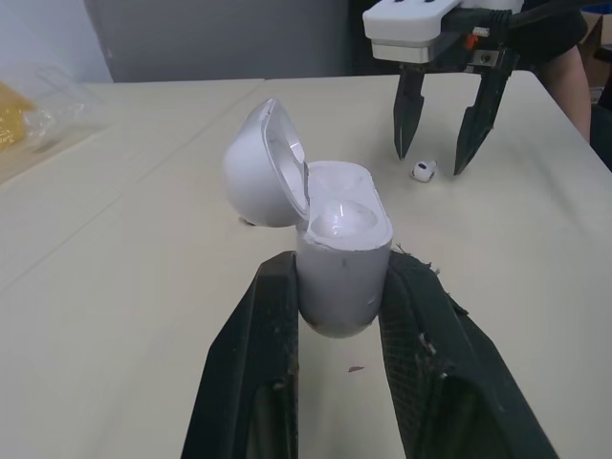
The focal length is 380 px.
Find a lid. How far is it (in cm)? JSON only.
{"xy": [264, 166], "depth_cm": 7.1}
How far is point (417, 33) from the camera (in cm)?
19.8
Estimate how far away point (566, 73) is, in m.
0.54
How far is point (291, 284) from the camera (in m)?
0.08
